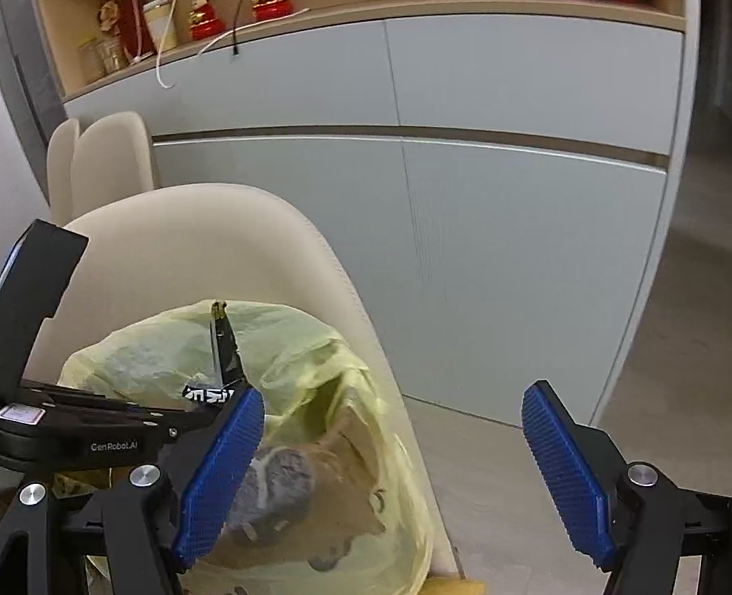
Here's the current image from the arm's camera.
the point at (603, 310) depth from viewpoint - 0.670 m.
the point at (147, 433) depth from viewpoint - 0.155 m.
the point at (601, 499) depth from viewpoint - 0.065 m.
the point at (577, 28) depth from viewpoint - 0.407 m.
